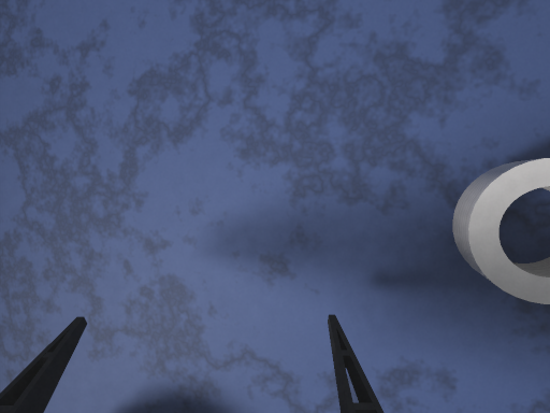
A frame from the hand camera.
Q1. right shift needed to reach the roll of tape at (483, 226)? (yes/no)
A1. Yes.

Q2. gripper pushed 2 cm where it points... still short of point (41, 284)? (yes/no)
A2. Yes.

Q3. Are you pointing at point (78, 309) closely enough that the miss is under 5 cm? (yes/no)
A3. No.

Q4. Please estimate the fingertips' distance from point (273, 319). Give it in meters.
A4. 0.039 m.

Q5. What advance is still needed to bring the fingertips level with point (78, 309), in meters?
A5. 0.040 m.

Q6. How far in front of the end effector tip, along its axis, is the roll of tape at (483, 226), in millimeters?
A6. 7 mm.

